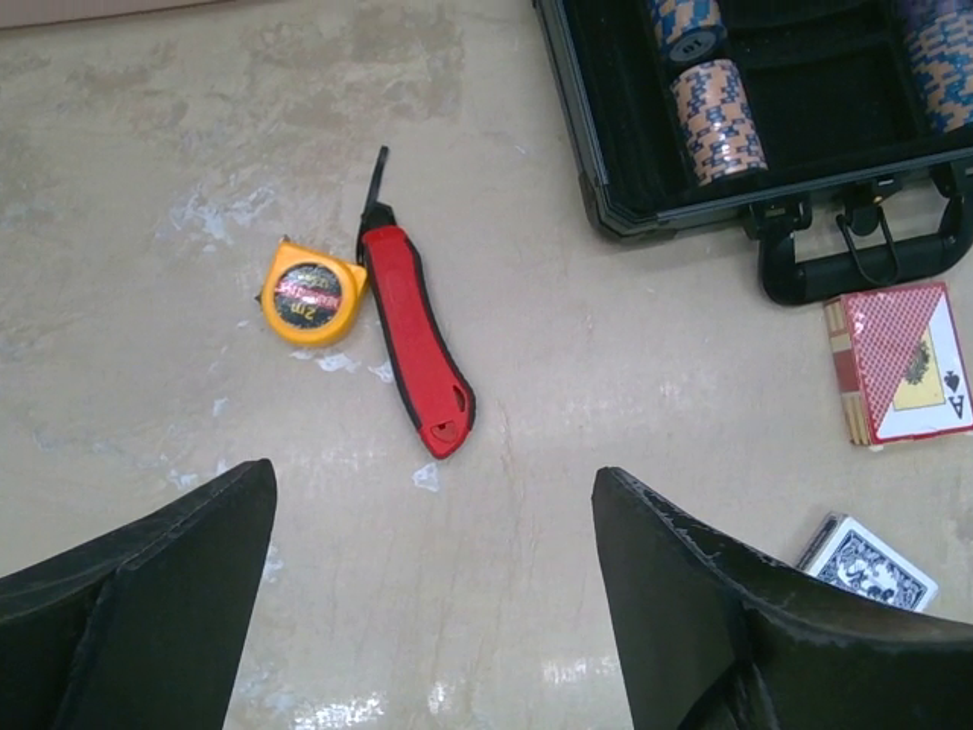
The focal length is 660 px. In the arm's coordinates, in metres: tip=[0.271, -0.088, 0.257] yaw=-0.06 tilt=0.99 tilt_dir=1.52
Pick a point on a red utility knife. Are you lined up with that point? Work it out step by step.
Red utility knife: at (437, 394)
Going straight down, the gripper lands at: (453, 471)
Gap right in the image: about -0.010 m
Gap up in the image: about 0.044 m
Image right, in the arm's axes = (cos(yaw), sin(yaw)) = (cos(-0.06), sin(-0.06)) = (0.998, -0.060)
Image up, in the arm's axes = (-sin(yaw), cos(yaw)) = (0.060, 0.998)
Move = gap right * image right + gap up * image up = -0.010 * (0.998, -0.060) + 0.044 * (0.060, 0.998) = (-0.007, 0.045) m
Target = tip + move = (0.271, -0.088) + (-0.007, 0.045) = (0.264, -0.043) m
Distance to move = sqrt((-0.007)^2 + 0.045^2) = 0.046 m
Lined up (within 0.02 m)? 0.046 >= 0.02, so no
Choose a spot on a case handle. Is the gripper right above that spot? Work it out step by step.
Case handle: at (911, 259)
Going straight down, the gripper lands at: (453, 471)
Gap right in the image: about 0.276 m
Gap up in the image: about 0.128 m
Image right, in the arm's axes = (cos(yaw), sin(yaw)) = (cos(-0.06), sin(-0.06)) = (0.998, -0.060)
Image up, in the arm's axes = (-sin(yaw), cos(yaw)) = (0.060, 0.998)
Move = gap right * image right + gap up * image up = 0.276 * (0.998, -0.060) + 0.128 * (0.060, 0.998) = (0.283, 0.111) m
Target = tip + move = (0.271, -0.088) + (0.283, 0.111) = (0.554, 0.023) m
Distance to move = sqrt(0.283^2 + 0.111^2) = 0.304 m
Lined up (within 0.02 m)? 0.304 >= 0.02, so no
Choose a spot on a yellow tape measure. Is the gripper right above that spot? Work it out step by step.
Yellow tape measure: at (312, 292)
Going straight down, the gripper lands at: (453, 471)
Gap right in the image: about -0.083 m
Gap up in the image: about 0.103 m
Image right, in the arm's axes = (cos(yaw), sin(yaw)) = (cos(-0.06), sin(-0.06)) = (0.998, -0.060)
Image up, in the arm's axes = (-sin(yaw), cos(yaw)) = (0.060, 0.998)
Move = gap right * image right + gap up * image up = -0.083 * (0.998, -0.060) + 0.103 * (0.060, 0.998) = (-0.077, 0.108) m
Target = tip + move = (0.271, -0.088) + (-0.077, 0.108) = (0.194, 0.020) m
Distance to move = sqrt((-0.077)^2 + 0.108^2) = 0.133 m
Lined up (within 0.02 m)? 0.133 >= 0.02, so no
